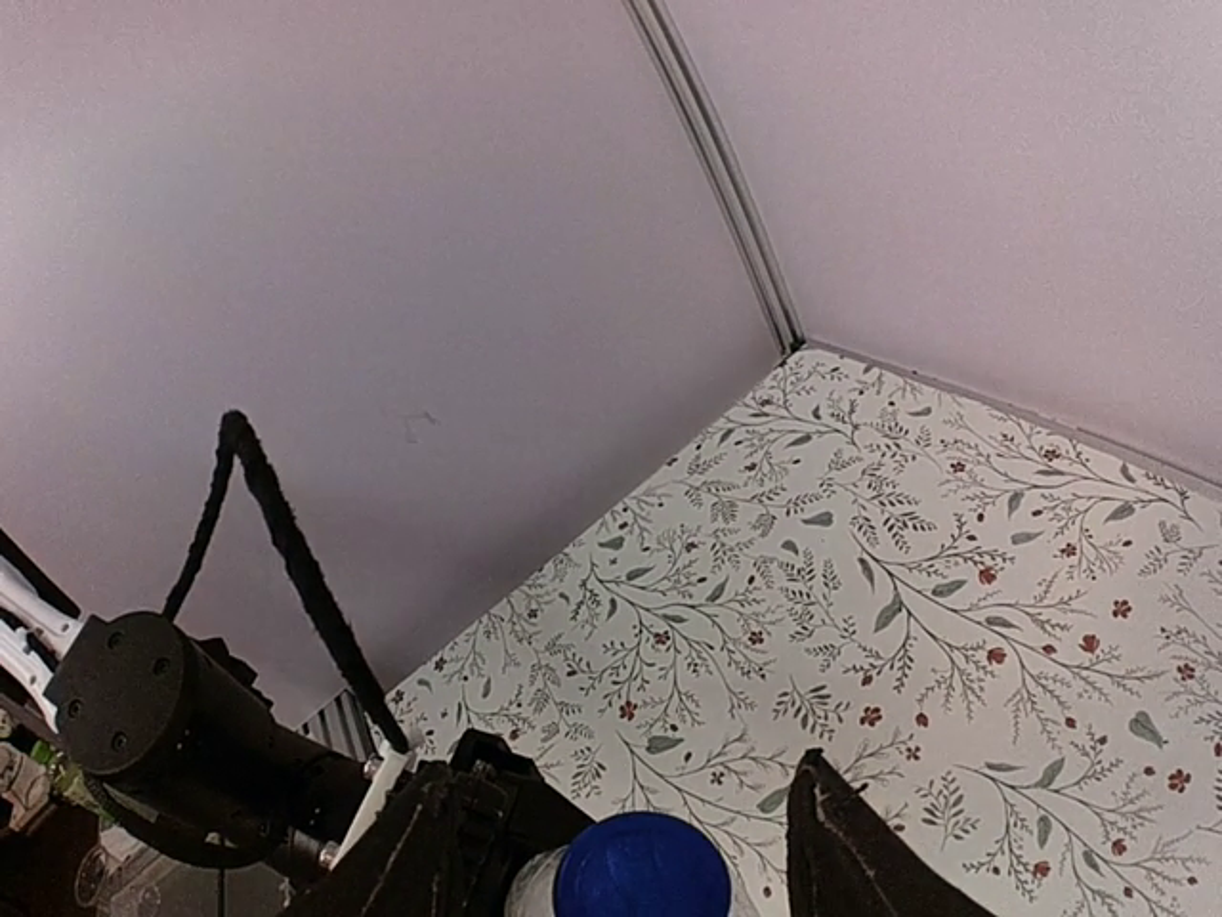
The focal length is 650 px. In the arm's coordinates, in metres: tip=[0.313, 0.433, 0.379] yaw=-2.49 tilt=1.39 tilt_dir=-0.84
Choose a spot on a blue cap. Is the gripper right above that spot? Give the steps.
Blue cap: at (642, 872)
Going straight down, the gripper lands at: (641, 803)
Gap right in the picture ≈ 0.000 m
Gap up in the picture ≈ -0.012 m
Picture right, in the arm's axes = (cos(yaw), sin(yaw)) = (cos(-2.49), sin(-2.49)) = (-0.795, -0.606)
Picture up, in the arm's axes = (-sin(yaw), cos(yaw)) = (0.606, -0.795)
Move = gap right * picture right + gap up * picture up = 0.000 * (-0.795, -0.606) + (-0.012) * (0.606, -0.795) = (-0.007, 0.010) m
Target = tip + move = (0.313, 0.433) + (-0.007, 0.010) = (0.306, 0.443) m
Length of the move = sqrt((-0.007)^2 + 0.010^2) = 0.012 m
Lined up (within 0.02 m)? 0.012 < 0.02, so yes
